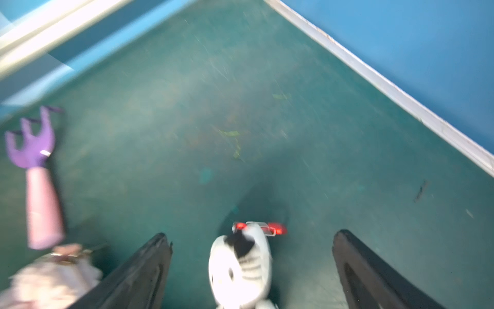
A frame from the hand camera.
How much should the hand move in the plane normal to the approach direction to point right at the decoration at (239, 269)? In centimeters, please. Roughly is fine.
left 1 centimeter, then down 7 centimeters
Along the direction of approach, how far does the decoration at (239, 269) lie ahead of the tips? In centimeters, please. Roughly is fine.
3 centimeters
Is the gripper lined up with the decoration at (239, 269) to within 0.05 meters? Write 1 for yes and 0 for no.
0
